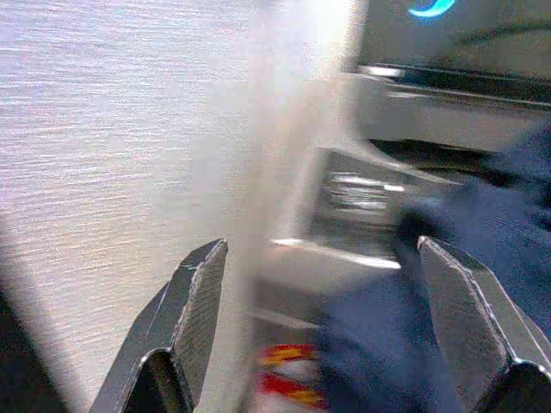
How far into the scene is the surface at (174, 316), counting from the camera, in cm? 7.3 centimetres
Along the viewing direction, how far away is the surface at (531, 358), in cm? 6.4 centimetres
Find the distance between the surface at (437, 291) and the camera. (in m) 0.097 metres
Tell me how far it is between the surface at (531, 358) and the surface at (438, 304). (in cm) 3.2 centimetres
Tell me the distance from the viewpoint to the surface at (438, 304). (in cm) 9.7 centimetres
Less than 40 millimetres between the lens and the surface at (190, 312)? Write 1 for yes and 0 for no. 0
